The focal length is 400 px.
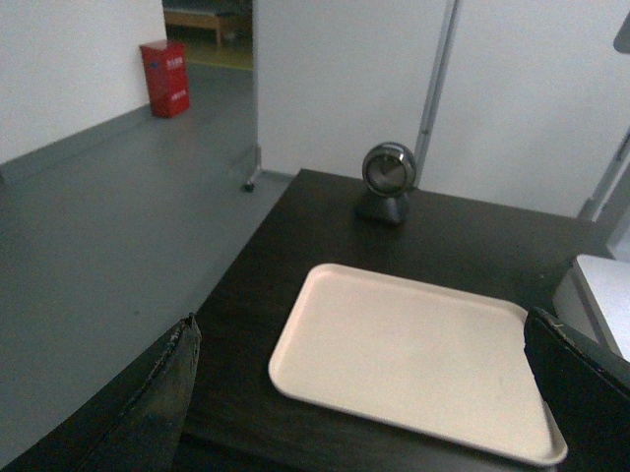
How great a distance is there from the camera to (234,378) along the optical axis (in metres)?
0.422

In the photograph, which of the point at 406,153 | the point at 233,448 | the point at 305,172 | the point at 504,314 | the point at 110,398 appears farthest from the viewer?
the point at 305,172

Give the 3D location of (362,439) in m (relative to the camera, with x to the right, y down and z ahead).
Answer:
(0.037, 0.187, 0.378)

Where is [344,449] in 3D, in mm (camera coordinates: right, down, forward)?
(19, 193, 369)

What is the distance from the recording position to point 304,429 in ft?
1.253

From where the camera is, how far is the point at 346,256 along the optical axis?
60.6 centimetres

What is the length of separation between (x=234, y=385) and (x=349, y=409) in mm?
123

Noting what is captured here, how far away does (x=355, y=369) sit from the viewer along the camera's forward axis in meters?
0.439

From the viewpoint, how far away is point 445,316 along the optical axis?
0.516 m

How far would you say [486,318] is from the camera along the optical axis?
1.693 ft

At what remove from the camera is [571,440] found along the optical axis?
0.280 ft

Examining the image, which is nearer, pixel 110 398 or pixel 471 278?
pixel 110 398

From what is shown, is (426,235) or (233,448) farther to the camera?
(426,235)

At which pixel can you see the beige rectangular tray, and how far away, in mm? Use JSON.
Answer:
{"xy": [413, 360], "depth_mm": 455}

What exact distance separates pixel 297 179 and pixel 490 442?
1.898 feet

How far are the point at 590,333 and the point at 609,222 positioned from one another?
9.70 inches

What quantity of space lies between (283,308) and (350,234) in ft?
0.651

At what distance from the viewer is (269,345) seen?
460 mm
